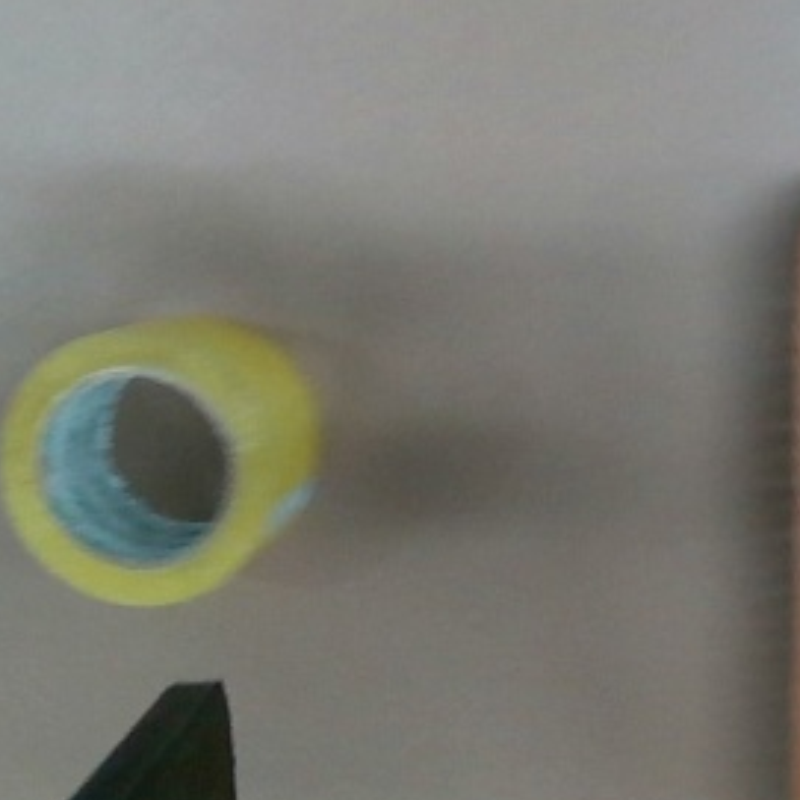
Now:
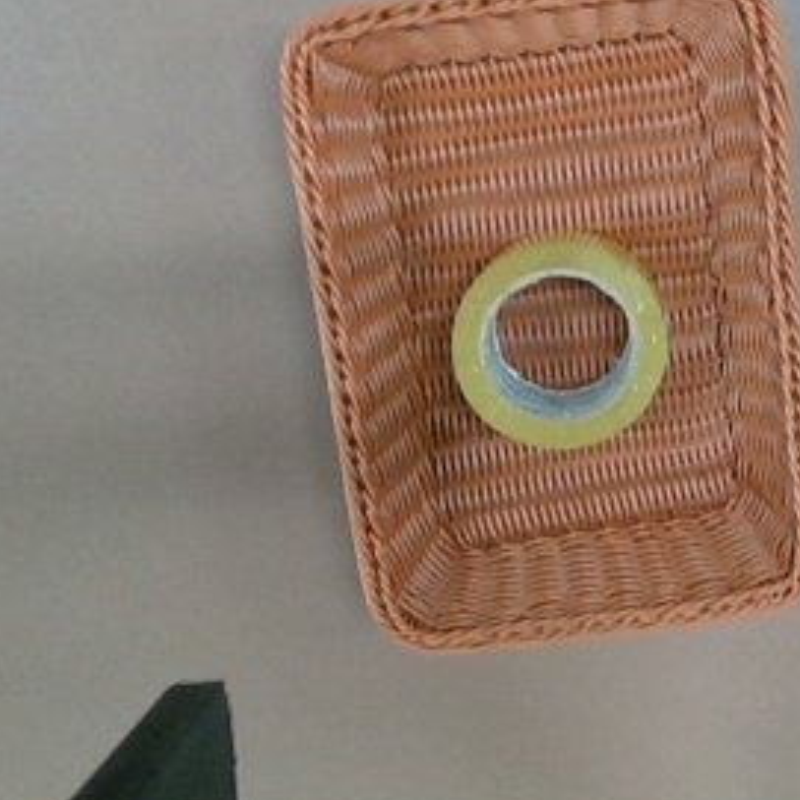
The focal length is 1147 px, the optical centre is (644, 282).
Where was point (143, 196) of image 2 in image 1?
[556, 376]
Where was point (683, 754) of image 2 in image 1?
out of view
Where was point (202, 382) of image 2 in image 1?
[594, 627]
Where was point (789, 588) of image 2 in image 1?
out of view
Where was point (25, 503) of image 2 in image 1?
[336, 757]
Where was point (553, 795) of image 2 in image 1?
out of view
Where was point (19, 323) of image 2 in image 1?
[367, 523]
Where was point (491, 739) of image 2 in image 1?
out of view
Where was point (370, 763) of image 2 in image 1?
out of view
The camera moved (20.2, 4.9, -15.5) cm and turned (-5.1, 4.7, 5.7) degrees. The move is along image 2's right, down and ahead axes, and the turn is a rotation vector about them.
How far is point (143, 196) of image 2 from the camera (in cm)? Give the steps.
In image 1: (556, 376)
Lens distortion: small
Corrected for the turn = (556, 376) rotated by (5.1, -4.7, -5.7) degrees = (466, 287)
Disparity in x = 466 - 143 = 323 px
Pixels from centre = 466 - 644 = -178 px
Depth = (focal length × move right - pixels from centre × move ahead) / disparity = (1147 × 20.2 - (-178) × (-15.5)) / 323 = (23169.4 - 2759) / 323 = 20410.4 / 323 = 63.2 cm
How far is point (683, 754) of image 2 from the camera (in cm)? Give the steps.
In image 1: out of view, so can't triangulate
Estimated depth ≈ 69.7 cm
